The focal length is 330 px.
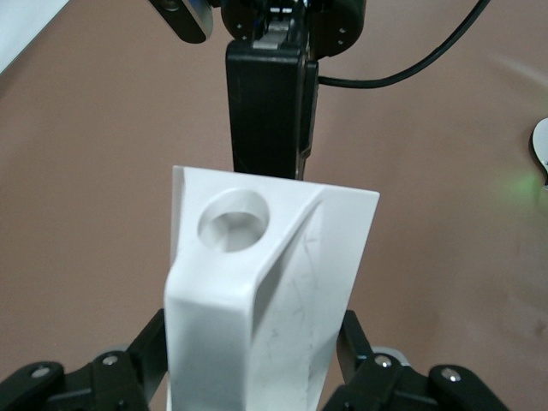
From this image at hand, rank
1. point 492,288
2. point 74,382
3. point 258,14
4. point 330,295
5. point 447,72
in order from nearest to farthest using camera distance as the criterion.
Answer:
1. point 74,382
2. point 330,295
3. point 258,14
4. point 492,288
5. point 447,72

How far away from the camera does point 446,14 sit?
742mm

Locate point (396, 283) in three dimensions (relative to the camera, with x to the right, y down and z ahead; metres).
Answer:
(0.203, 0.127, 0.564)

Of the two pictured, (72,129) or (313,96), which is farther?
(72,129)

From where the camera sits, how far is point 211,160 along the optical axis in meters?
0.570

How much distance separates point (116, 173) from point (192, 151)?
128 millimetres

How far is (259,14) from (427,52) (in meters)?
0.664

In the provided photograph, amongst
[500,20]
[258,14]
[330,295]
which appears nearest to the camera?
[330,295]

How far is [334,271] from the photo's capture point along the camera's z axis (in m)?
0.130

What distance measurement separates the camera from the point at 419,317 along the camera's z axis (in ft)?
1.824

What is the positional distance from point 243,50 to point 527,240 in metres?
0.690

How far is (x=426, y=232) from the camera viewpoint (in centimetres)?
59.8

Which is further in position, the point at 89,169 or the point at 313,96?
the point at 89,169

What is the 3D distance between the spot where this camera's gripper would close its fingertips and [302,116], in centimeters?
11.8

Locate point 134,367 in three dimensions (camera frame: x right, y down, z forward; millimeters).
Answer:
(-49, 54, 113)

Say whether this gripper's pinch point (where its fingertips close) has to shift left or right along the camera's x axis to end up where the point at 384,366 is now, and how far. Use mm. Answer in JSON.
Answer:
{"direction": "right", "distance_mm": 45}

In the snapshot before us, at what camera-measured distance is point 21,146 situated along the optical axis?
0.527 m

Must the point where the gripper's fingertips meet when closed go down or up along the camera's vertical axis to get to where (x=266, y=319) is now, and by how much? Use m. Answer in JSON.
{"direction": "up", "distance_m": 0.022}

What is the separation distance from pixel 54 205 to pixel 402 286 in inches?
22.87

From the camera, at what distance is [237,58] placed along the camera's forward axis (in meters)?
0.161

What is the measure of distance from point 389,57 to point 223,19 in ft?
1.872

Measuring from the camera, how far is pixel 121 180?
21.21 inches

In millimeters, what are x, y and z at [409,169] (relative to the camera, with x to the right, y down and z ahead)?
(252, -76, 626)

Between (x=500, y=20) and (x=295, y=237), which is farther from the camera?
(x=500, y=20)

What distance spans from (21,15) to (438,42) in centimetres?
81.3

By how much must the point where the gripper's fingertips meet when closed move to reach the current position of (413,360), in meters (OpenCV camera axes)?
(0.234, 0.184, 0.373)

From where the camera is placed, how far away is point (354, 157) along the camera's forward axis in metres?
0.615
